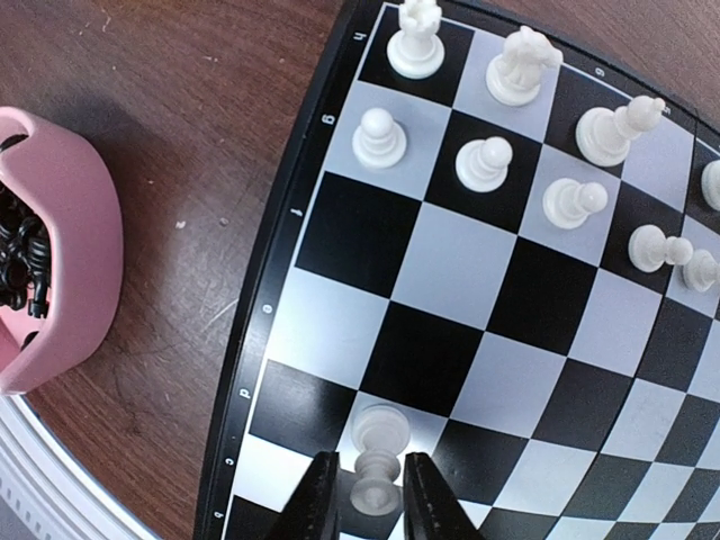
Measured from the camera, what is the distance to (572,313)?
112 millimetres

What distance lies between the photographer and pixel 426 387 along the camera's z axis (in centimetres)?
11.7

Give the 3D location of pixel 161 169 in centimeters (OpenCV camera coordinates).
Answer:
(-8.3, -3.9, 13.6)

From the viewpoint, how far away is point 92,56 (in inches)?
5.35

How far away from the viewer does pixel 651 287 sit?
0.356 ft

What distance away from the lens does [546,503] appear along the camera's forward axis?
0.382 feet

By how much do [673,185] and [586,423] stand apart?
0.09m

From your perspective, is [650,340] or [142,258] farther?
[142,258]

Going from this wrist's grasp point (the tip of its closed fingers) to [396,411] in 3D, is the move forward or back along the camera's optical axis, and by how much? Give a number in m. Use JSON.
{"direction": "forward", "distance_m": 0.024}

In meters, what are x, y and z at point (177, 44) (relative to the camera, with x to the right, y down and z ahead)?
(-0.082, -0.096, 0.132)

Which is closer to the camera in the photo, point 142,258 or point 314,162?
point 314,162

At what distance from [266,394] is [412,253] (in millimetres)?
67

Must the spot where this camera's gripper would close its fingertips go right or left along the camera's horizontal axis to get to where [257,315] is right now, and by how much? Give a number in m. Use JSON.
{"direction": "left", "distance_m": 0.037}

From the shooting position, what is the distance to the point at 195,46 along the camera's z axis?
132 mm

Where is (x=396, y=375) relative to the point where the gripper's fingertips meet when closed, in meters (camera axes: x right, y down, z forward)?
(0.008, -0.020, 0.025)

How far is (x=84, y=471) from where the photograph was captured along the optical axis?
0.15m

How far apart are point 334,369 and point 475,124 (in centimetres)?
8.9

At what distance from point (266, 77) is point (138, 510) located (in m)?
0.22

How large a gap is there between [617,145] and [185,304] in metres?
0.16

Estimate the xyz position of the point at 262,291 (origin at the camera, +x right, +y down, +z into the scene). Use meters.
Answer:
(-0.033, 0.008, 0.119)

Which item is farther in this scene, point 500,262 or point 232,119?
point 232,119

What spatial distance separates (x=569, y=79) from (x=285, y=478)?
174 millimetres

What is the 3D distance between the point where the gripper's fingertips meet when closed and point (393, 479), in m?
0.007

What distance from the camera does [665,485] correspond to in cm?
11.2

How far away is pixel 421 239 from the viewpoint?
0.11 m
